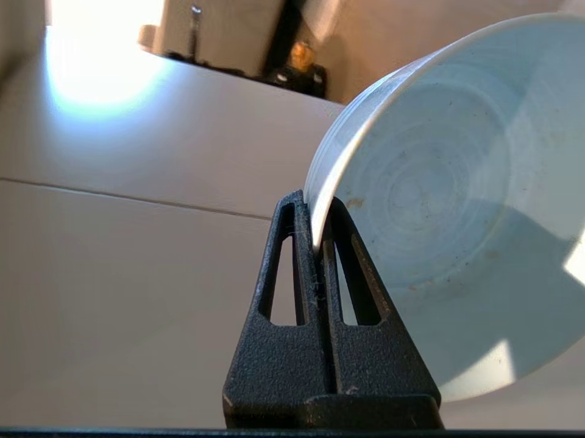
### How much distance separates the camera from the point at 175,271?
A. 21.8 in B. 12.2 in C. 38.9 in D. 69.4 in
B

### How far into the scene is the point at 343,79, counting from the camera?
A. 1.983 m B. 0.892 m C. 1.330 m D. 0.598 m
C

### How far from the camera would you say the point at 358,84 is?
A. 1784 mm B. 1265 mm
B

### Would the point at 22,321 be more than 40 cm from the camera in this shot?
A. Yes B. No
B

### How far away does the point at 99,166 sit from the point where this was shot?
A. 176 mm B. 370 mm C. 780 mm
B

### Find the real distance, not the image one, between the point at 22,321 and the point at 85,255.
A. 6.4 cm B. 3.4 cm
A

